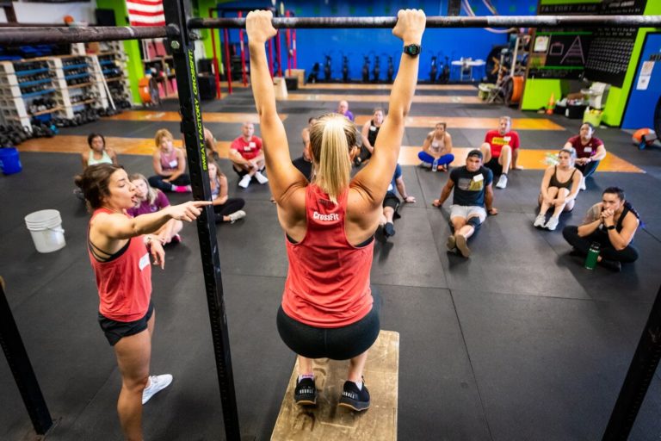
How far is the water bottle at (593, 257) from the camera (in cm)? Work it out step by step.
Opposite edges: (596, 243), (588, 269)
Physical size ≈ 28.4 cm
Size in the image = √((596 - 588)² + (269 - 243)²) = 27 px
Focal length ≈ 410 px
Depth = focal length × physical size / size in the image = 410 × 28.4 / 27 = 431.3 cm
